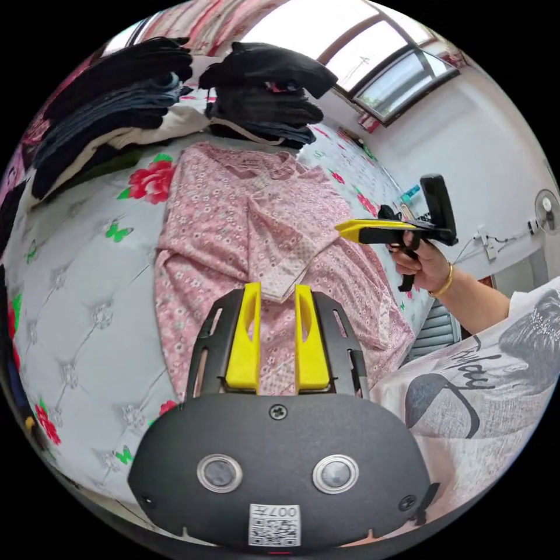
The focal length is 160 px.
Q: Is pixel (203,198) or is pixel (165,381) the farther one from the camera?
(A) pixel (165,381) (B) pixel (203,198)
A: (B) pixel (203,198)
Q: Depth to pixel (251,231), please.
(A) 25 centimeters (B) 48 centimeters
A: (A) 25 centimeters
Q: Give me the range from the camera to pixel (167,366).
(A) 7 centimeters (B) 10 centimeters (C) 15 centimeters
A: (C) 15 centimeters
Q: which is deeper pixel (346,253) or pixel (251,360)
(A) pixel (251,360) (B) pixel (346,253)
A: (B) pixel (346,253)
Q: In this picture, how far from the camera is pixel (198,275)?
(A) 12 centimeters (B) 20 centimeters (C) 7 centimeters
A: (B) 20 centimeters
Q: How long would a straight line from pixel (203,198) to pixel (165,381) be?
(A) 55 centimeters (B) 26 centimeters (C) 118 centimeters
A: (B) 26 centimeters
